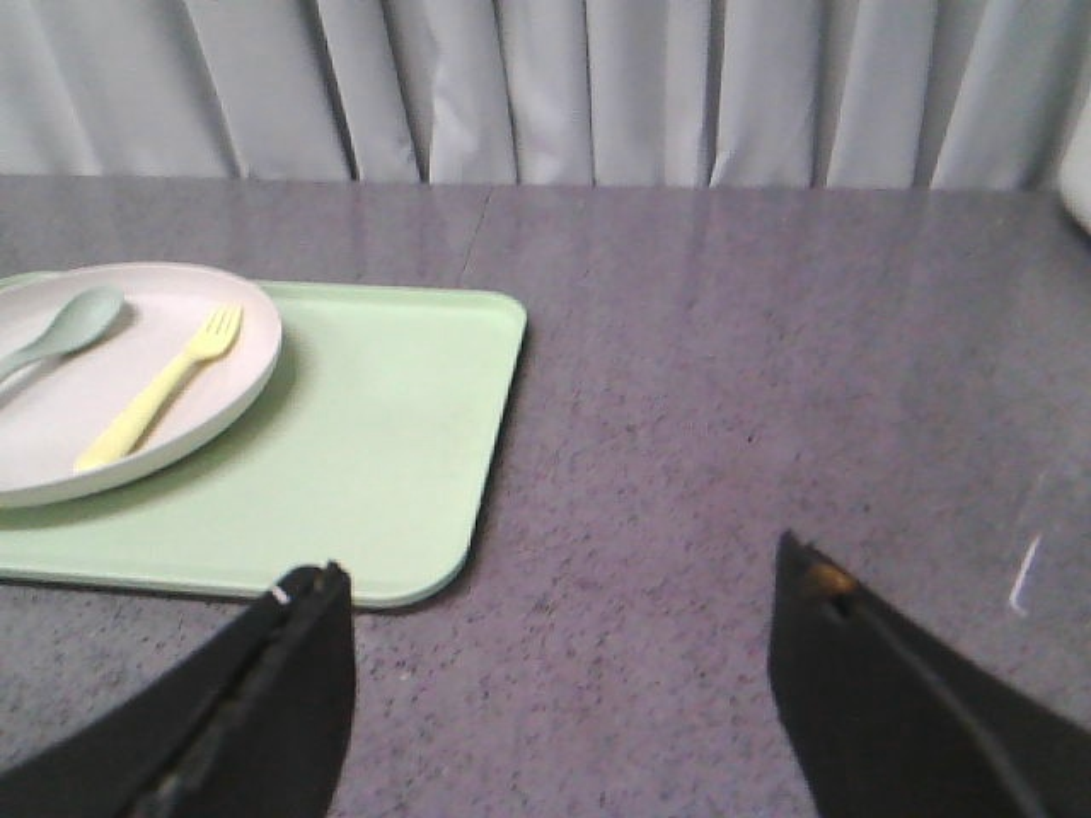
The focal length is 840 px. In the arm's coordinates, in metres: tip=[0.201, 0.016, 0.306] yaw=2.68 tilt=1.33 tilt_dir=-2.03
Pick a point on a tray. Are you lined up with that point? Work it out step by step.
Tray: pixel (384, 428)
Going straight down, the gripper lands: below the image
Offset right in the image ≈ -0.099 m
Offset up in the image ≈ 0.291 m
Image right, in the arm's axes = (cos(yaw), sin(yaw)) = (cos(2.68), sin(2.68)) = (-0.895, 0.445)
Image up, in the arm's axes = (-sin(yaw), cos(yaw)) = (-0.445, -0.895)
Move = offset right × image right + offset up × image up = -0.099 × (-0.895, 0.445) + 0.291 × (-0.445, -0.895) = (-0.041, -0.304) m
Goal = tip + move = (0.201, 0.016) + (-0.041, -0.304) = (0.160, -0.288) m
Length of the move = √((-0.041)² + (-0.304)²) = 0.307 m
Lined up (within 0.02 m)? 0.307 ≥ 0.02, so no
